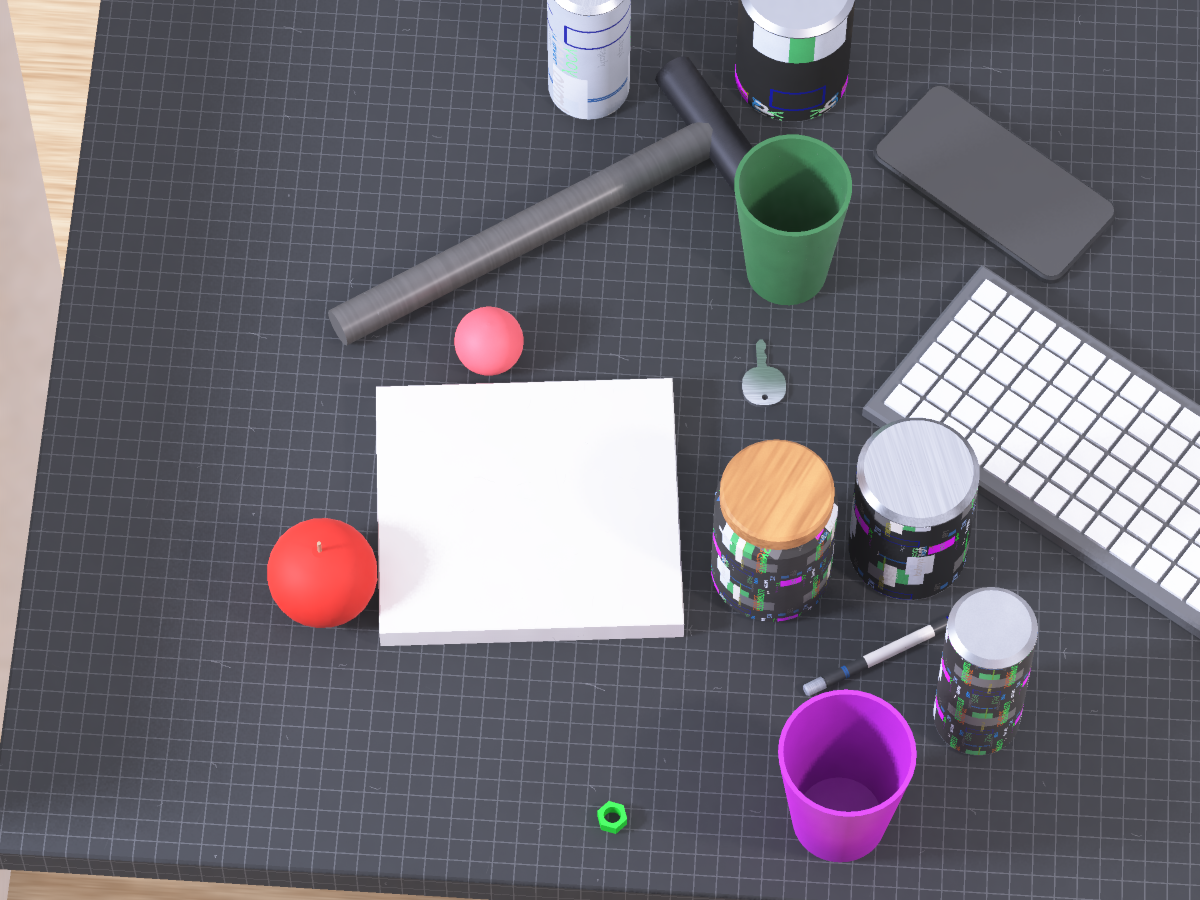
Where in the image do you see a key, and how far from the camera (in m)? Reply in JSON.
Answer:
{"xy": [763, 382], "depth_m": 2.989}

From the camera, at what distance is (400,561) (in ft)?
9.553

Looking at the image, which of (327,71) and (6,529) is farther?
(6,529)

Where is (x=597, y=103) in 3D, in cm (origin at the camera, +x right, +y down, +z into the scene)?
(-0.2, -22.4, 305.9)

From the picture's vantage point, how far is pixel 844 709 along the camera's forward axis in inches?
110.19

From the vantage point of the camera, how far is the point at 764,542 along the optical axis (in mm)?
2820

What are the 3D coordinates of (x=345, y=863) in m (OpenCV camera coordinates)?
(-0.153, 0.248, 2.841)

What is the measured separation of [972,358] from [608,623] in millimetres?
296

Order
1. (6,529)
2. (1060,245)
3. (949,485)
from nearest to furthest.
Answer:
(949,485), (1060,245), (6,529)

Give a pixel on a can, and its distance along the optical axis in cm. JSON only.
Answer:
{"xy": [913, 508], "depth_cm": 282.9}

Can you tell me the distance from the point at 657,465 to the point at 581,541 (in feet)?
0.232

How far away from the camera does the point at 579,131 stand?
307.7 cm

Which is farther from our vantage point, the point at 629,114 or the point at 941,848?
the point at 629,114

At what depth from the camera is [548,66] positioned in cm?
305.9

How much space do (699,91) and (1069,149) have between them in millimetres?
244

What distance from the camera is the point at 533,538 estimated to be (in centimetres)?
291.9

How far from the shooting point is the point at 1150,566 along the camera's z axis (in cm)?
291.5

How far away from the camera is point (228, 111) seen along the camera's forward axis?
3.083 m

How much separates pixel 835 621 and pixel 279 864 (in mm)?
374
